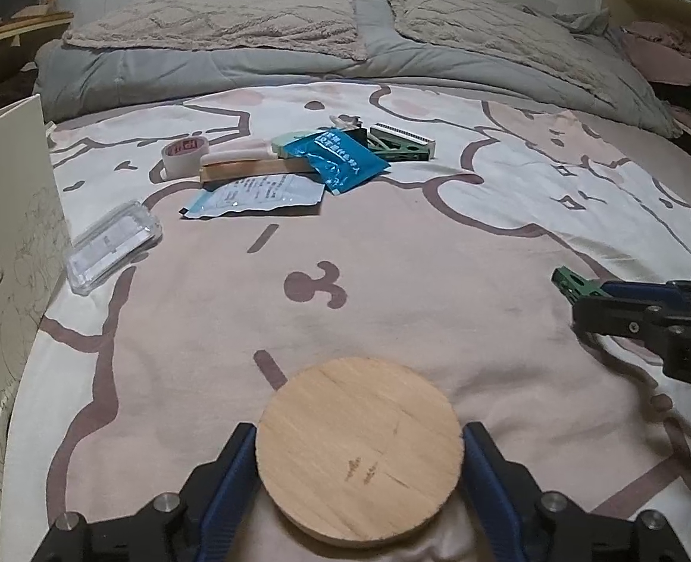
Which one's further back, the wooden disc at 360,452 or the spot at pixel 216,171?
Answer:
It's the spot at pixel 216,171.
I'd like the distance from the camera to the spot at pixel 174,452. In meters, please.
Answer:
About 0.110 meters from the camera.
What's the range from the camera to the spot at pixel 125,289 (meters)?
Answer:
It's 0.181 meters away.
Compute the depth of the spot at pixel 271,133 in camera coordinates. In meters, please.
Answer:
The spot at pixel 271,133 sits about 0.369 meters away.
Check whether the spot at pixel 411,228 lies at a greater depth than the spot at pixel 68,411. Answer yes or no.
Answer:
yes
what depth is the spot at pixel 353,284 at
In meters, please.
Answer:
That's 0.181 meters.
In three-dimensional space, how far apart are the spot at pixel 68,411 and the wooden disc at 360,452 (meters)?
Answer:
Around 0.126 meters.
